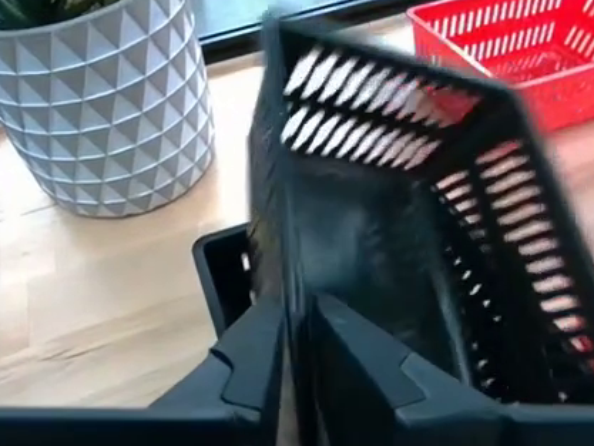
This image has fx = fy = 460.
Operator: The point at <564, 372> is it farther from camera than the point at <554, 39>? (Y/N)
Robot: N
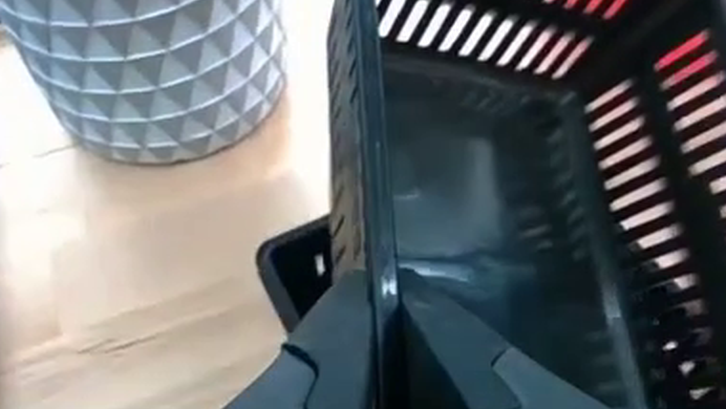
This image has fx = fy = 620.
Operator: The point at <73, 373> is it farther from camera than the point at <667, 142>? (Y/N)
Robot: Y
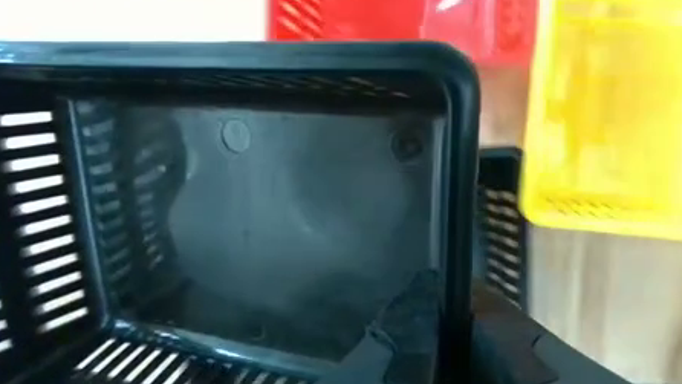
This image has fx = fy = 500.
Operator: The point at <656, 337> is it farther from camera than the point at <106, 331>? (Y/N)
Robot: Y
